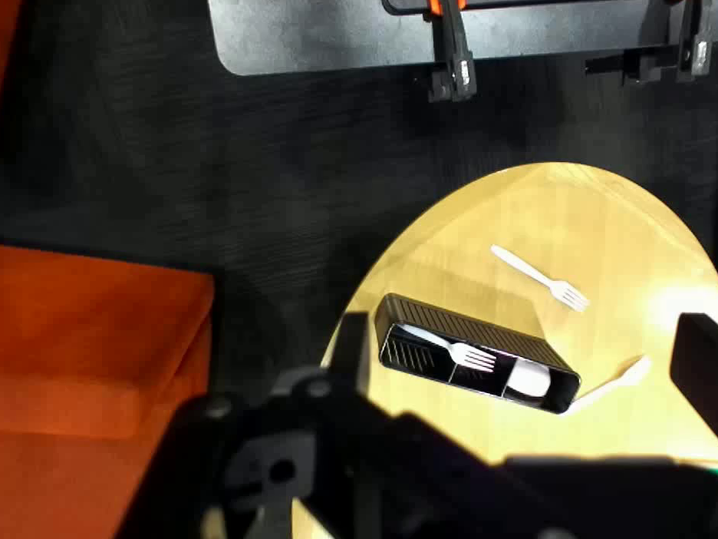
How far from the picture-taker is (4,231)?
1.297 meters

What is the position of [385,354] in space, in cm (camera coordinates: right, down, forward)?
(3.3, 10.4, 68.7)

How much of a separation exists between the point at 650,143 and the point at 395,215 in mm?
613

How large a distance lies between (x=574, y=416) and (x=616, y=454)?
0.342 ft

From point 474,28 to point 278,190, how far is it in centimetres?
84.3

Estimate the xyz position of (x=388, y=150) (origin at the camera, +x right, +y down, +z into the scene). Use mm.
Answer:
(67, -265, 1249)

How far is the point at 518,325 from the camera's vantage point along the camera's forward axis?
2.559 ft

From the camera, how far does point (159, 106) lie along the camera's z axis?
48.02 inches

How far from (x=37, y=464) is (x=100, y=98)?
2.341 feet

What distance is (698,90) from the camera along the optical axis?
121.5cm

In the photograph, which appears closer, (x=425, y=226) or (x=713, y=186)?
(x=425, y=226)

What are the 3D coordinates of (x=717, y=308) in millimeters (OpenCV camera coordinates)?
(527, 57, 782)

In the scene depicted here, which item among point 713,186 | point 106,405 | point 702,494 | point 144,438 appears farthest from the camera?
point 713,186

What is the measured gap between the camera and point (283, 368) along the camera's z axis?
139.8 centimetres

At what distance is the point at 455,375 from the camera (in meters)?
0.694

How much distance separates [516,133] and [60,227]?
1.023 metres

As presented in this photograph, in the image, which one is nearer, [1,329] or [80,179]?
[1,329]

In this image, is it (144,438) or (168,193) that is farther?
(168,193)

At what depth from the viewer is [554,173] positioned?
71.5cm

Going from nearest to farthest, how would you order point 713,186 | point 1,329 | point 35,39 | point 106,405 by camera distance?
point 106,405
point 1,329
point 35,39
point 713,186

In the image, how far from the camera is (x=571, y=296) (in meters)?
0.764

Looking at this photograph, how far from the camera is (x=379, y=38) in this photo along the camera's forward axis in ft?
1.553

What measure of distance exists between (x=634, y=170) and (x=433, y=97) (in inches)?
36.66
